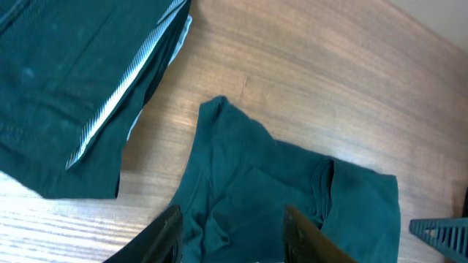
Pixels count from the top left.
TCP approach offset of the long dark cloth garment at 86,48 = 5.5 inches
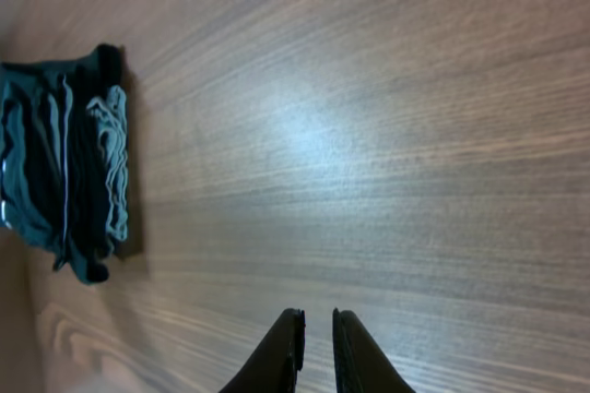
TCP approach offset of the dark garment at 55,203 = 11.4 inches
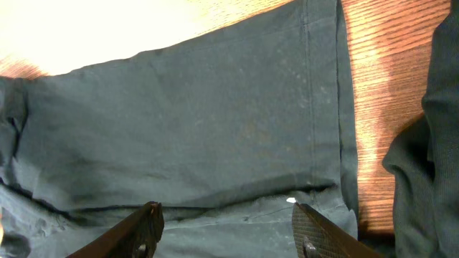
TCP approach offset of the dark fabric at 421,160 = 2.9 inches
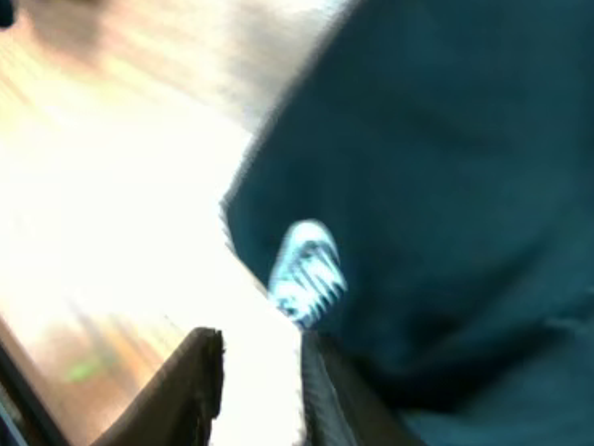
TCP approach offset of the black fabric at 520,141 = 2.8 inches
